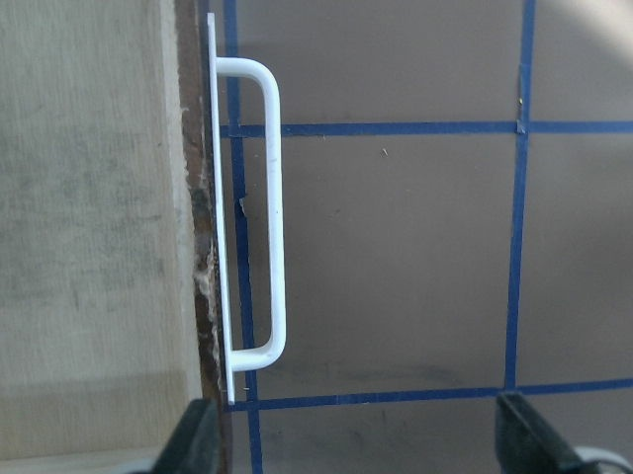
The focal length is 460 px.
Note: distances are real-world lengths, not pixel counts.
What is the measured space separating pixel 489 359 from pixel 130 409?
30.0 cm

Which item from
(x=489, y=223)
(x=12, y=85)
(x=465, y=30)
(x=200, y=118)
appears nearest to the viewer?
(x=200, y=118)

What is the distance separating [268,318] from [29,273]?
0.621 feet

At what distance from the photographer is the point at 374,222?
0.386m

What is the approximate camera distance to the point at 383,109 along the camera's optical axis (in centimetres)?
37.0

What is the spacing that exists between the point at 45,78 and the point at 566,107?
1.226ft

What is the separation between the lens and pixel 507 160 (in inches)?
15.05

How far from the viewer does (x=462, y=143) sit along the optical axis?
37.8 centimetres

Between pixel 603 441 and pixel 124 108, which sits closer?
pixel 124 108

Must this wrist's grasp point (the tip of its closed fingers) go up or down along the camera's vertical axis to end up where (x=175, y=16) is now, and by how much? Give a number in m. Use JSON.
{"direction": "up", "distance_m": 0.148}

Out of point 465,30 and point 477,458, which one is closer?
point 465,30

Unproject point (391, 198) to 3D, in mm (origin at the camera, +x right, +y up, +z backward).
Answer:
(61, 33, -383)

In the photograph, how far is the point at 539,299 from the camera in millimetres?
406

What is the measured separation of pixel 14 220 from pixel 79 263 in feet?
0.134

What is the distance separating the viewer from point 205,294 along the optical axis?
0.210 meters

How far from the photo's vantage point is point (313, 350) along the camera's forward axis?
40.4 centimetres

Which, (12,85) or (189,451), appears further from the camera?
(12,85)

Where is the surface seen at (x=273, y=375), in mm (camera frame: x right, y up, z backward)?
(-39, -121, -407)

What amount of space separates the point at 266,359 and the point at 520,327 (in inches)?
10.32

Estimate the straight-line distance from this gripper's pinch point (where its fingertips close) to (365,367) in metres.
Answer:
0.257

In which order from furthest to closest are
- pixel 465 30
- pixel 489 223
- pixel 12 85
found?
pixel 489 223, pixel 465 30, pixel 12 85

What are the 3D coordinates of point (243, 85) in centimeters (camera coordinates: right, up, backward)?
(-5.8, 12.1, -36.3)

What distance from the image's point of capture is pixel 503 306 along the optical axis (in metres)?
0.405

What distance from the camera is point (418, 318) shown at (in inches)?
15.89

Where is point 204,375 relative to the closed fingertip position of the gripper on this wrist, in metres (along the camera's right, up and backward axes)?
(-0.066, -0.007, -0.058)

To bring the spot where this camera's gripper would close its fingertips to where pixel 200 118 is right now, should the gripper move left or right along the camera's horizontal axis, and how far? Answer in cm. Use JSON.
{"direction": "left", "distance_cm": 6.2}

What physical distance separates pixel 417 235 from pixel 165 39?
254 mm
